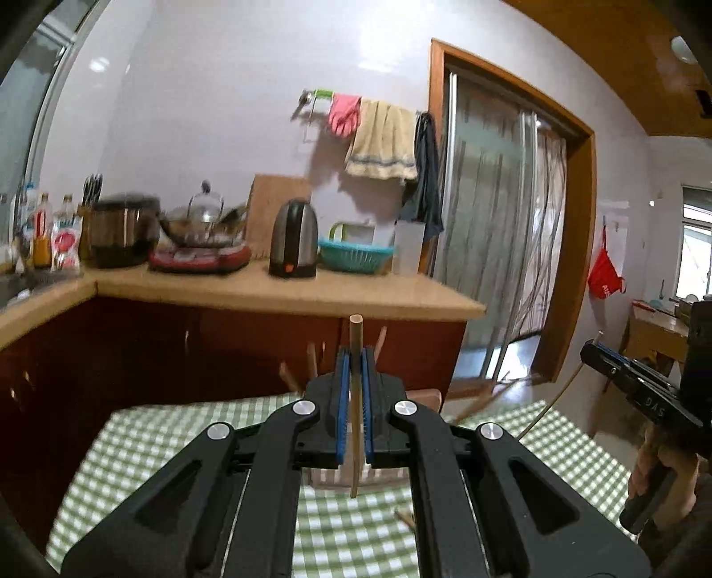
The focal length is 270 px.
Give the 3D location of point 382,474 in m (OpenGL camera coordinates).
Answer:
(0.038, -0.267, -0.324)

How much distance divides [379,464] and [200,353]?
2.306 ft

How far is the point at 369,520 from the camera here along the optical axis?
0.27 meters

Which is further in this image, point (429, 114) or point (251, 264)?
point (429, 114)

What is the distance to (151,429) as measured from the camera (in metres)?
0.34

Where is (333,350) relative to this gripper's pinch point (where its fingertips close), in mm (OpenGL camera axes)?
(-58, -128, -557)

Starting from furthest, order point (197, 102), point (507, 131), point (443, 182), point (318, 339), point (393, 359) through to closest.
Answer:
point (507, 131)
point (443, 182)
point (197, 102)
point (393, 359)
point (318, 339)

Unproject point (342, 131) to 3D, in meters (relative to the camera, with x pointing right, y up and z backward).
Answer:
(-0.052, 0.617, -0.963)

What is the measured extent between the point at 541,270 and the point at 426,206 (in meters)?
1.36

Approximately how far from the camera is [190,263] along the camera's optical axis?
661 millimetres

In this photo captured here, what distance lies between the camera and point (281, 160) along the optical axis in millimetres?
1060

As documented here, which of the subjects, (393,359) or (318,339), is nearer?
(318,339)

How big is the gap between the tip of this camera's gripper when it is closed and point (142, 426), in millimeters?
490

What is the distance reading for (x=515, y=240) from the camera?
153.9 centimetres

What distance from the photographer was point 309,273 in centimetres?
81.0

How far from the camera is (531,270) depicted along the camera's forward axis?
1.77m

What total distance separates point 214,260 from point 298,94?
2.816 ft

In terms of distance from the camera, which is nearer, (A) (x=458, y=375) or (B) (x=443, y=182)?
(B) (x=443, y=182)

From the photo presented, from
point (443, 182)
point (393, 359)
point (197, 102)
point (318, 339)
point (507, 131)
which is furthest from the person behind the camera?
point (507, 131)

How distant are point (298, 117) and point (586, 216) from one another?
205.9 cm

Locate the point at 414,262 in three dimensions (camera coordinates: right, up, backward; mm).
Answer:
(225, 95, -1032)

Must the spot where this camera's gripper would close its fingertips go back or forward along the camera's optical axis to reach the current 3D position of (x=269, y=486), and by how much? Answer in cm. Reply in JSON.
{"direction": "back", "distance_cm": 8.4}

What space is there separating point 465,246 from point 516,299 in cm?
50.4

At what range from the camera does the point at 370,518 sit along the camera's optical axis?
276 mm

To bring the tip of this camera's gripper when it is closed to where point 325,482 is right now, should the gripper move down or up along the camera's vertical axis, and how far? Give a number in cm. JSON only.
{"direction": "down", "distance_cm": 24.2}

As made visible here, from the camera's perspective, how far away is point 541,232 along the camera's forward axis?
67.36 inches

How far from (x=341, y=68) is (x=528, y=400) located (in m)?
2.34
